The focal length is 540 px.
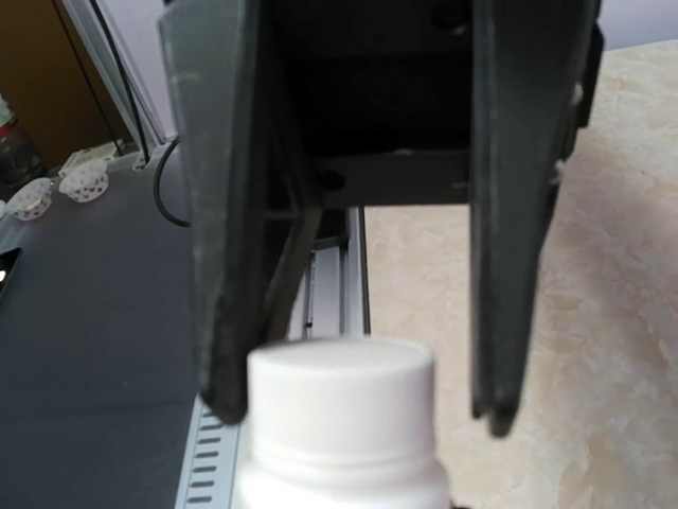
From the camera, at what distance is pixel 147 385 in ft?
1.347

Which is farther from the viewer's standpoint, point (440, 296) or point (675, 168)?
point (675, 168)

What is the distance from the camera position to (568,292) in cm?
36.7

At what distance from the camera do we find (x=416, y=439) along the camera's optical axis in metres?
0.067

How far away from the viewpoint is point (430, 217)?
468 mm

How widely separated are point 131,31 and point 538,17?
0.684 metres

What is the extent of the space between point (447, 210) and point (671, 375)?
0.764ft

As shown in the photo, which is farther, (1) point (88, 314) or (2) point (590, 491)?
(1) point (88, 314)

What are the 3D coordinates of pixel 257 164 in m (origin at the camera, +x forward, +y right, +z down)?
(0.085, -0.012, -0.014)

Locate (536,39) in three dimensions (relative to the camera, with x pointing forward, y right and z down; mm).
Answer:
(82, 33, -35)

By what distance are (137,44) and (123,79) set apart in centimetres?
5.4

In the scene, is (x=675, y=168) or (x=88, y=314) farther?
(x=88, y=314)

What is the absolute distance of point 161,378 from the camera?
412 mm

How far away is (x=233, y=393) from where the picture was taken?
74 mm

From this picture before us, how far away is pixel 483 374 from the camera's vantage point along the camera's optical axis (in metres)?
0.069

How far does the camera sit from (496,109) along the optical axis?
7.9 cm

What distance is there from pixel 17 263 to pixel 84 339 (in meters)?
0.229

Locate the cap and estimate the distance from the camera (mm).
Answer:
(341, 388), 63 mm
